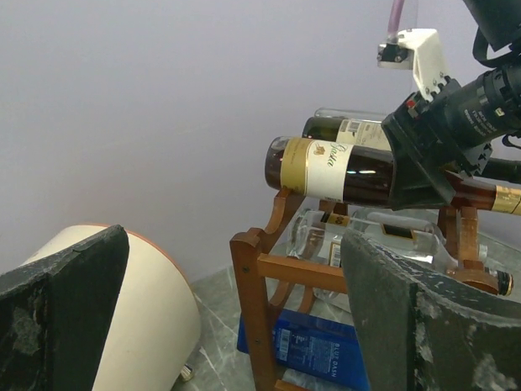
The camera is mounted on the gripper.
Please report the distance between the fingertips and the wine bottle located at (334,171). Measure in centimetres. Roughly is fine.
Answer:
31 cm
lateral delta fingertips to the rack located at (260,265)
Measure in centimetres. Roughly is fine.
Answer:
2 cm to the right
Determine the axial distance between the fingertips and the rack. Measure in centimetres. Roughly is fine.
Answer:
10 cm
Current distance from fingertips to the blue box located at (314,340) (centimetres)? Roughly is fine.
Answer:
37 cm
